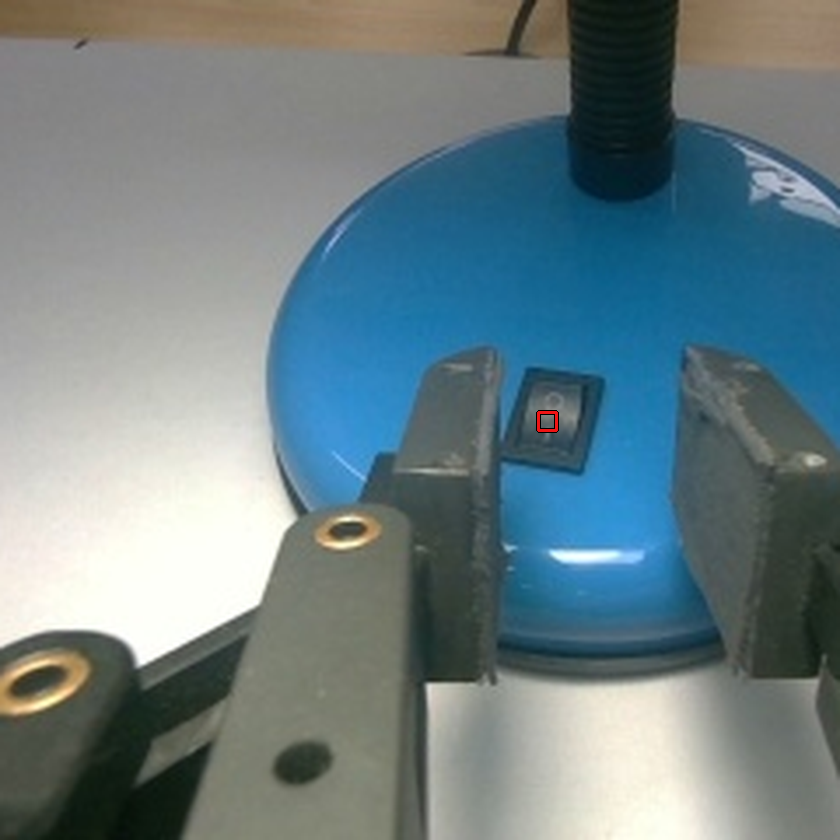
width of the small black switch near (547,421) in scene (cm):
1.5
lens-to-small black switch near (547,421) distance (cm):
13.8
